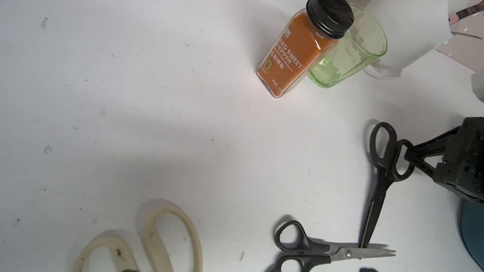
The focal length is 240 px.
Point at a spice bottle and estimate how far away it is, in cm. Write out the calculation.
Position in the image: (313, 32)
Endpoints: (286, 26), (321, 58)
Span in pixels = sqrt((321 - 286)**2 + (58 - 26)**2) = 47 px
Actual span ~ 4.4 cm
Distance from the camera = focal length * actual span / span in pixels = 240 * 4.4 / 47 = 22.5 cm
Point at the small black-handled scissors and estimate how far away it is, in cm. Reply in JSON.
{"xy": [311, 253], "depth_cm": 23.4}
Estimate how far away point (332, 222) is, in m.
0.259
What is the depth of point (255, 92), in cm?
27.8
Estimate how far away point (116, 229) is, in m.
0.176
